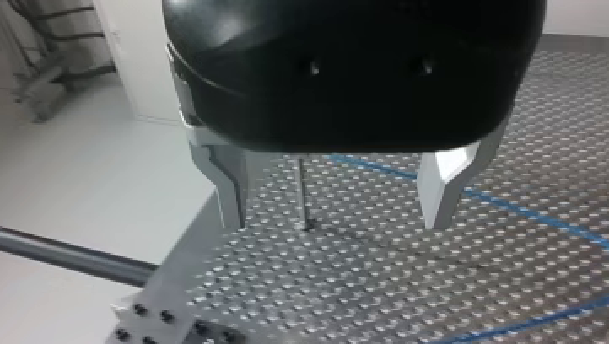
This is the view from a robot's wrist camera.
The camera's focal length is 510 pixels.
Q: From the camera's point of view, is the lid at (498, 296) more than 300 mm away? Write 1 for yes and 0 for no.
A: I can't see the lid here.
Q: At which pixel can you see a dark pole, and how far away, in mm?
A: (41, 252), 623 mm
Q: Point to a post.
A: (301, 193)
